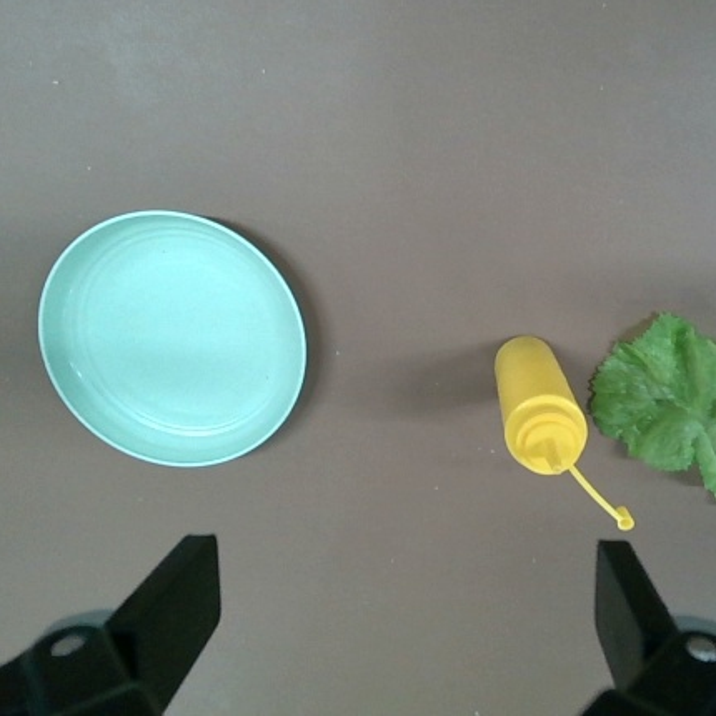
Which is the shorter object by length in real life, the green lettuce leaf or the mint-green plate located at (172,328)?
The green lettuce leaf.

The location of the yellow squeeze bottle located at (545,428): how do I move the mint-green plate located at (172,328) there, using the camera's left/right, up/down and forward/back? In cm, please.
26.7 cm to the right, then 5.4 cm down, then 13.2 cm back.

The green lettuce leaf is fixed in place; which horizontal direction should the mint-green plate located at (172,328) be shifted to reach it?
Right.

